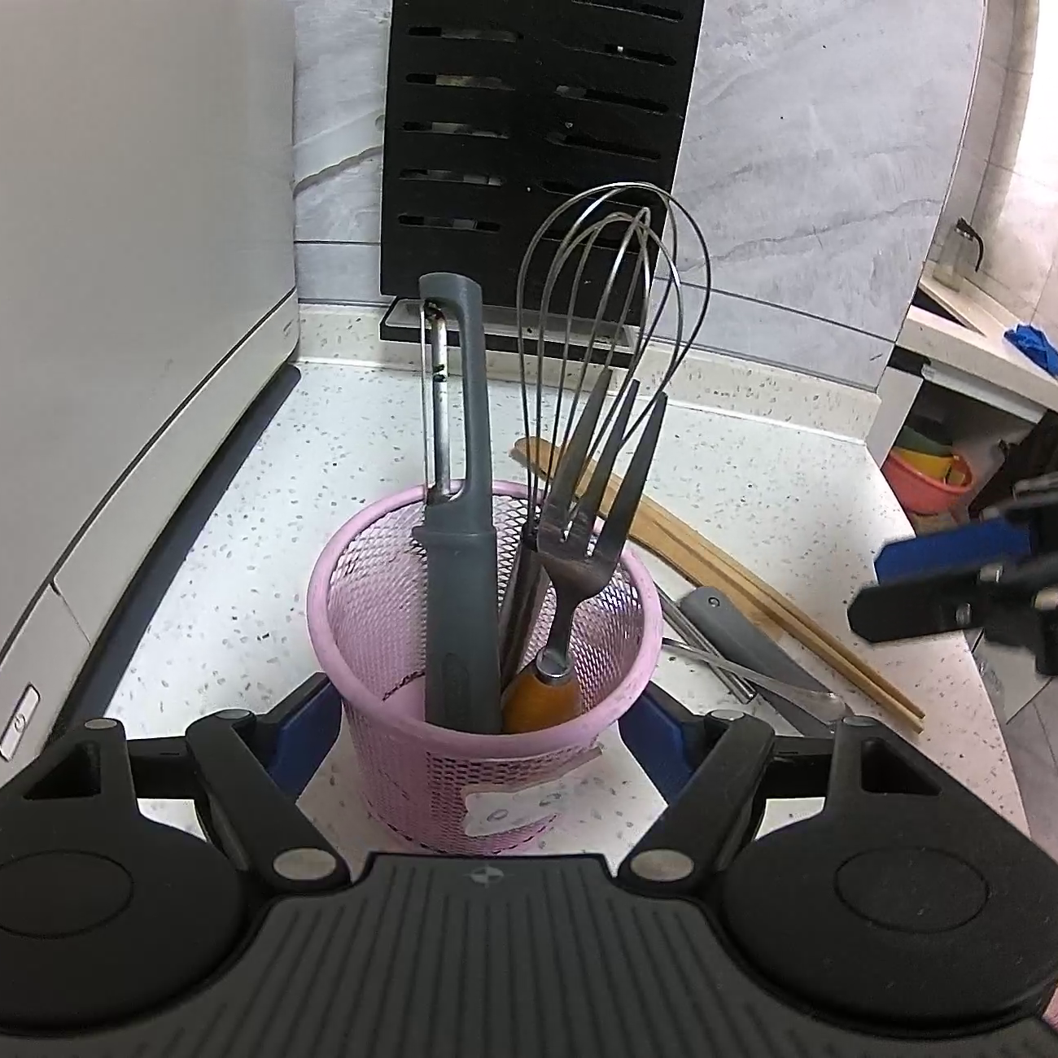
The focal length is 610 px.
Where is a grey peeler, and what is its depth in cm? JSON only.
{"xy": [457, 505], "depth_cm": 15.7}
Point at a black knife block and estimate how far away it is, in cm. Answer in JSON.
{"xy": [532, 147], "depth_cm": 27.9}
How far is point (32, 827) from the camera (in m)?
0.054
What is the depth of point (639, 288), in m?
0.329
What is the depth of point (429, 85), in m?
0.256
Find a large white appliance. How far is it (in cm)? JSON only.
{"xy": [34, 326], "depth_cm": 14.5}
